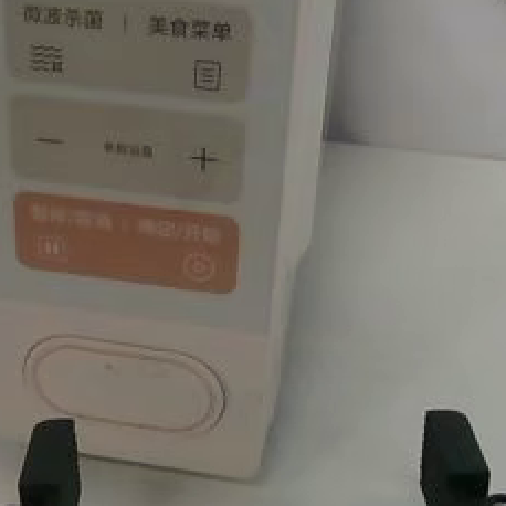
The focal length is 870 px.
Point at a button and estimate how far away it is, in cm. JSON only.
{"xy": [124, 385], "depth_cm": 23.9}
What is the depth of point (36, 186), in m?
0.22
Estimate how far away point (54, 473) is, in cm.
16.0
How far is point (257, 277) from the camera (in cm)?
21.8
